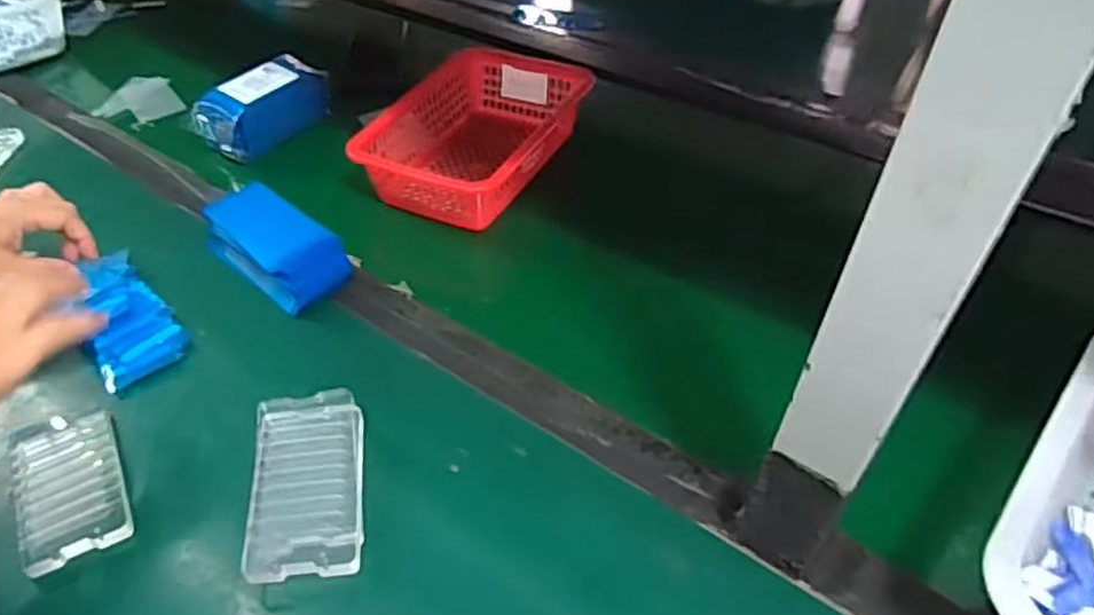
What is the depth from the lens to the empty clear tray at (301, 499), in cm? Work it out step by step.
Opposite edges: (302, 397), (301, 575)
Real span across the view ≈ 11.5 cm
Span in pixels = √((302 − 301)² + (575 − 397)²) = 178 px
Focal length ≈ 760 px
Depth = focal length × real span / span in pixels = 760 × 11.5 / 178 = 49.1 cm
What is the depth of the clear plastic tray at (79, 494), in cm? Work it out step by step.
Opposite edges: (53, 416), (79, 556)
Real span across the view ≈ 9.8 cm
Span in pixels = √((79 − 53)² + (556 − 416)²) = 142 px
Depth = focal length × real span / span in pixels = 760 × 9.8 / 142 = 52.5 cm
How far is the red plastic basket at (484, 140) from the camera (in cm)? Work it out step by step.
Opposite edges: (392, 206), (560, 63)
Real span across the view ≈ 21.5 cm
Span in pixels = √((560 − 392)² + (206 − 63)²) = 221 px
Depth = focal length × real span / span in pixels = 760 × 21.5 / 221 = 73.9 cm
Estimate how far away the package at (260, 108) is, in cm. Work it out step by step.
Opposite edges: (205, 142), (324, 72)
Real span across the view ≈ 14.4 cm
Span in pixels = √((324 − 205)² + (142 − 72)²) = 138 px
Depth = focal length × real span / span in pixels = 760 × 14.4 / 138 = 79.3 cm
